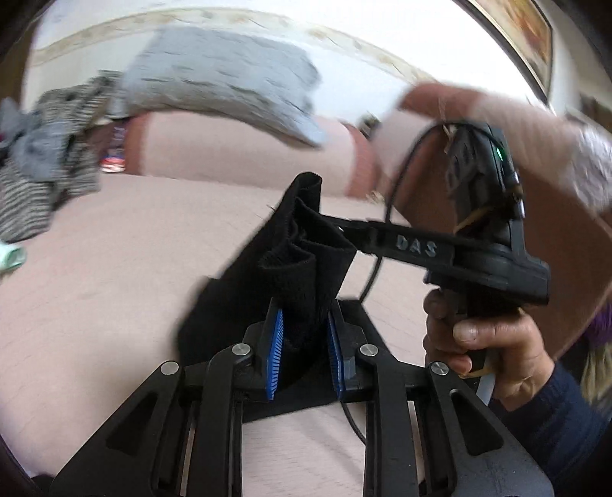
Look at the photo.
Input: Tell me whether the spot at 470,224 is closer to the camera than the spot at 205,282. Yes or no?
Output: Yes.
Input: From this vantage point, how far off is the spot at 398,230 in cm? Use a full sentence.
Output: The range from the camera to the spot at 398,230 is 10.0 centimetres.
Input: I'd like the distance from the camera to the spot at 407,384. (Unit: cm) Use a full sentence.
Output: The estimated depth of the spot at 407,384 from the camera is 6.4 centimetres.
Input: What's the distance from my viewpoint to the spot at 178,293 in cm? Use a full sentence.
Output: Looking through the camera, the spot at 178,293 is about 28.1 centimetres away.
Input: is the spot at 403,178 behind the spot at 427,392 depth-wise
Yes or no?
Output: Yes.
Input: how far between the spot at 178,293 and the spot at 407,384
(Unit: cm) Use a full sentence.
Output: The segment joining the spot at 178,293 and the spot at 407,384 has a length of 29.6 centimetres.
